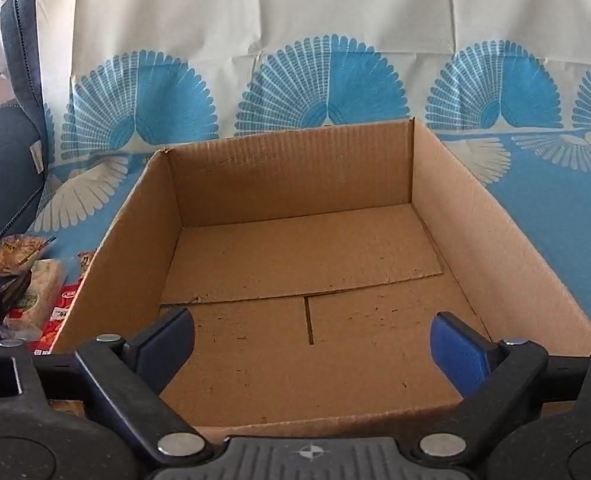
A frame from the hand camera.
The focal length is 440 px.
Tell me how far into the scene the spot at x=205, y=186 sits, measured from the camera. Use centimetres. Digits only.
47.6
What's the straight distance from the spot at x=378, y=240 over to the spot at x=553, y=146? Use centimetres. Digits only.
41.6
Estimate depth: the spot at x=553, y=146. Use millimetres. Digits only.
632
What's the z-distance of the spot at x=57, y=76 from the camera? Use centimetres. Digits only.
62.3
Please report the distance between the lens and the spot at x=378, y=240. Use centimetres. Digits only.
44.6
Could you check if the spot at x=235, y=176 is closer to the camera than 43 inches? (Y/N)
Y.
